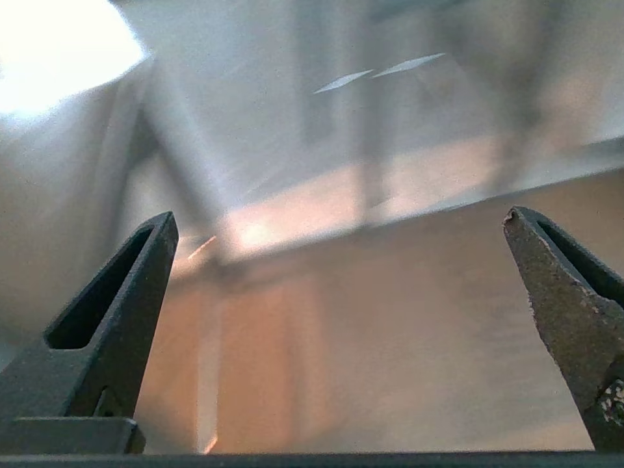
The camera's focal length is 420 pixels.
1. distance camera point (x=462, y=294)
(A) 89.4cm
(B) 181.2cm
A
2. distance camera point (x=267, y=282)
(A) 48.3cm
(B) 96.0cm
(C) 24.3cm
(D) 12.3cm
B
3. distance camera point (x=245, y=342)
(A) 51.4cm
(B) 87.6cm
B
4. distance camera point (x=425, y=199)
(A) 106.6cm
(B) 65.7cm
A
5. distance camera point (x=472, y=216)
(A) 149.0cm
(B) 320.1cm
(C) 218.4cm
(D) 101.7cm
D
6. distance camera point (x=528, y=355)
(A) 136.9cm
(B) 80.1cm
B
